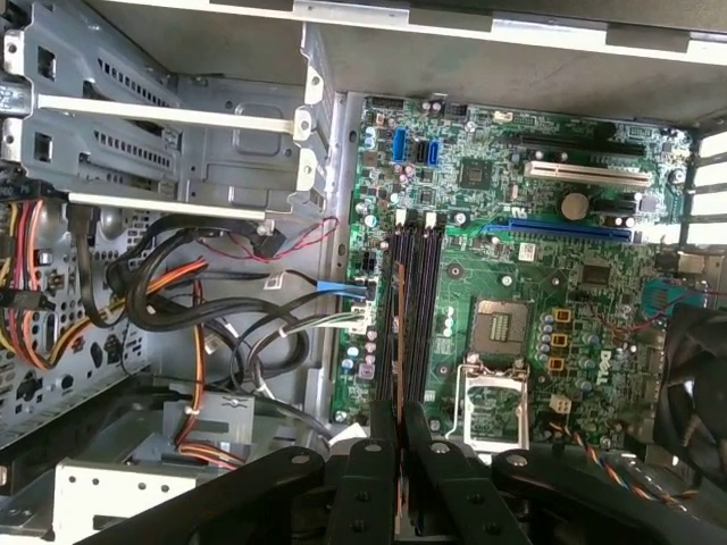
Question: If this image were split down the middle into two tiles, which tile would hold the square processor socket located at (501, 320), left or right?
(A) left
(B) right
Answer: B

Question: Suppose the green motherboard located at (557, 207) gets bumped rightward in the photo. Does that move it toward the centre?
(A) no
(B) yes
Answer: A

